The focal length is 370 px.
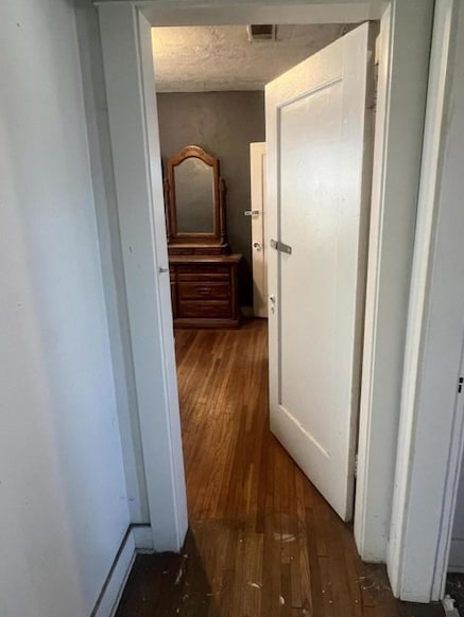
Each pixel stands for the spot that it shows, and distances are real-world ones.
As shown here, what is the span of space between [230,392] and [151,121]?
1.94 m

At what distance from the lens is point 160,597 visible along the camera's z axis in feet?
4.78

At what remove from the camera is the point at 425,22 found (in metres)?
0.89

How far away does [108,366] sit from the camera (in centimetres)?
133

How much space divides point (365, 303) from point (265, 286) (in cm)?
261

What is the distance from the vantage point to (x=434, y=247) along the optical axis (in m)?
0.95

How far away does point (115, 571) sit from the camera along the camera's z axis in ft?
4.69

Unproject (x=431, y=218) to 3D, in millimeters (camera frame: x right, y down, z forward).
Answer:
(541, -245, 941)

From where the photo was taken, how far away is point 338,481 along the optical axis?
1.62m

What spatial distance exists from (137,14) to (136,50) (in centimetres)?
10

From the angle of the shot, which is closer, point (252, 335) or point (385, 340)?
point (385, 340)

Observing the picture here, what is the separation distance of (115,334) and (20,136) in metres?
0.67

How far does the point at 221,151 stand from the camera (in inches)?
145

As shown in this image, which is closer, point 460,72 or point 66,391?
point 460,72

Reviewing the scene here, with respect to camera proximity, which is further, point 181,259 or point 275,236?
point 181,259

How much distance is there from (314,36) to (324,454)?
93.3 inches

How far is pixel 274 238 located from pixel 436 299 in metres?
1.00

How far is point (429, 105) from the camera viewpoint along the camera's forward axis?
92cm

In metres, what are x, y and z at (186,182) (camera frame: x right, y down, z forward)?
(-0.43, -1.26, 3.63)

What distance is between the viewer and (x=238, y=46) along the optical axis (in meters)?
2.29

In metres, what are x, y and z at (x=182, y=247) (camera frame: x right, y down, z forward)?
(-0.47, -0.62, 3.68)

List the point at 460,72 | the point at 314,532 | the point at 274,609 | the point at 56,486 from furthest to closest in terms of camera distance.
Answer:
1. the point at 314,532
2. the point at 274,609
3. the point at 56,486
4. the point at 460,72

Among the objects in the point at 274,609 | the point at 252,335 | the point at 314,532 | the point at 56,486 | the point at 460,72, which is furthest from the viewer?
the point at 252,335
